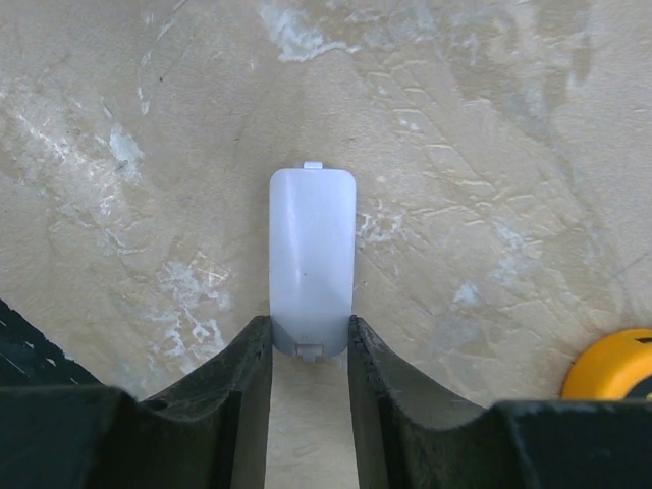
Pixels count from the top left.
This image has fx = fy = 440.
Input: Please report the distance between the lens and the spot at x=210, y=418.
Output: 2.4 inches
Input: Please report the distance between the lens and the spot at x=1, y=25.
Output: 5.5 inches
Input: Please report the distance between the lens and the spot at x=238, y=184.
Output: 6.1 inches
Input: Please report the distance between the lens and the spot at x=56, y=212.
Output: 6.0 inches
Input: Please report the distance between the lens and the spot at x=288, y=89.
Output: 5.9 inches
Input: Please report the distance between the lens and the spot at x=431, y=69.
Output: 6.0 inches
